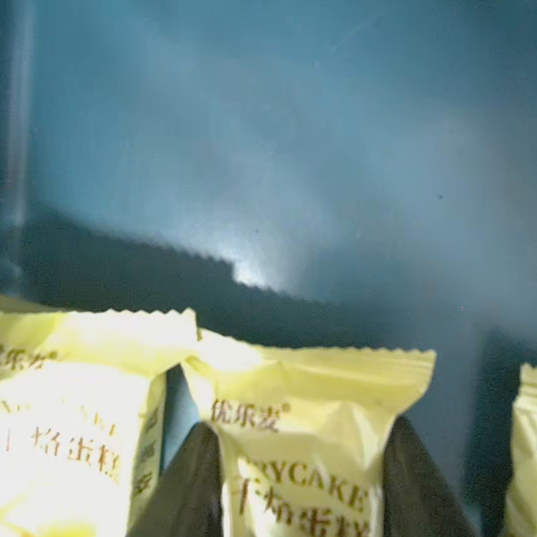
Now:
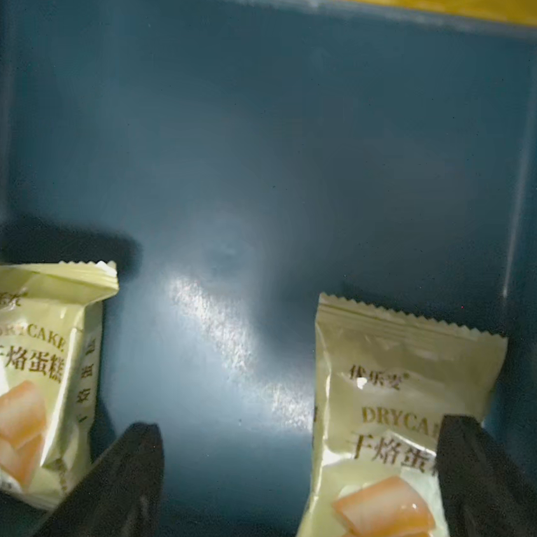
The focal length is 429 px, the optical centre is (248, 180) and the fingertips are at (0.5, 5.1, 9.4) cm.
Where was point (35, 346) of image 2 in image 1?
[73, 430]
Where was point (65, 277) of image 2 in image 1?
[114, 332]
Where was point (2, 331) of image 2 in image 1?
[21, 408]
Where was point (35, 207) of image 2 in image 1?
[68, 201]
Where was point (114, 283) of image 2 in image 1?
[193, 341]
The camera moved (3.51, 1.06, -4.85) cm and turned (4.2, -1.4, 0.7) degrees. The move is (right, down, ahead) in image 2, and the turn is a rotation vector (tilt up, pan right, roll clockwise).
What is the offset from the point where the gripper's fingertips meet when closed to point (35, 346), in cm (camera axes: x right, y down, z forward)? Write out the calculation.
Same point in image 1: (73, 430)
Lens distortion: small
Corrected for the turn = (73, 430) rotated by (-4.2, 1.4, -0.7) degrees = (81, 474)
Shift in y = 474 − 346 = 128 px
Pixels from centre = 474 − 180 = 294 px
Depth = (focal length × move down − pixels from centre × move ahead) / shift = (429 × 1.06 − 294 × (-4.85)) / 128 = (454.74 − (-1425.9)) / 128 = 1880.64 / 128 = 14.7 cm
Right of the camera ≈ -7.3 cm
Down from the camera ≈ 5.3 cm
From the fingertips = (right, down, depth) − fingertips = (-7.3, 5.3, 14.7) − (0.5, 5.1, 9.4) = (-7.8, 0.2, 5.3) cm
Would closing now pinch that exact spot? no
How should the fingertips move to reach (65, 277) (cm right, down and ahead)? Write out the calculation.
Same point in image 1: (114, 332)
Lens distortion: small
Corrected for the turn = (114, 332) rotated by (-4.2, 1.4, -0.7) degrees = (124, 369)
Shift in y = 369 − 277 = 92 px
Pixels from centre = 369 − 180 = 189 px
Depth = (focal length × move down − pixels from centre × move ahead) / shift = (429 × 1.06 − 189 × (-4.85)) / 92 = (454.74 − (-916.65)) / 92 = 1371.39 / 92 = 14.9 cm
Right of the camera ≈ -6.4 cm
Down from the camera ≈ 3.1 cm
From the fingertips = (right, down, depth) − fingertips = (-6.4, 3.1, 14.9) − (0.5, 5.1, 9.4) = (-6.9, -2.0, 5.5) cm
Would closing now pinch that exact spot? no
